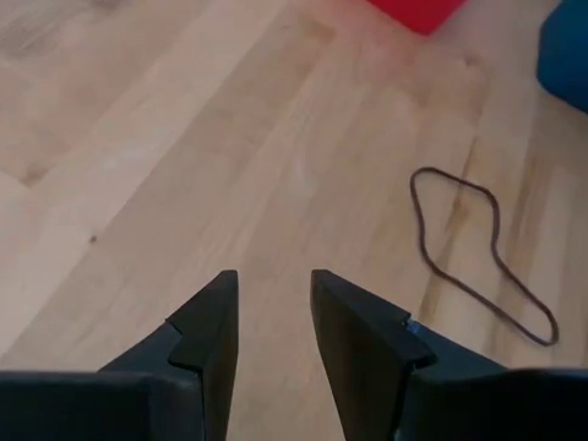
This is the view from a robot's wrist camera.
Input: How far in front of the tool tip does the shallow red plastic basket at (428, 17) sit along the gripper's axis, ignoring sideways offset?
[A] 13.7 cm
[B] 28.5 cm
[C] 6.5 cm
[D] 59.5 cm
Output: B
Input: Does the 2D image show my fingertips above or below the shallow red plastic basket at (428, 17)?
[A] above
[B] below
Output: B
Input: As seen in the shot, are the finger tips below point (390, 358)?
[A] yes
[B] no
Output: B
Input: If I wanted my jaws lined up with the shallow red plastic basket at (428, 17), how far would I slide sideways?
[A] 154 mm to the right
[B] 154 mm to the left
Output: A
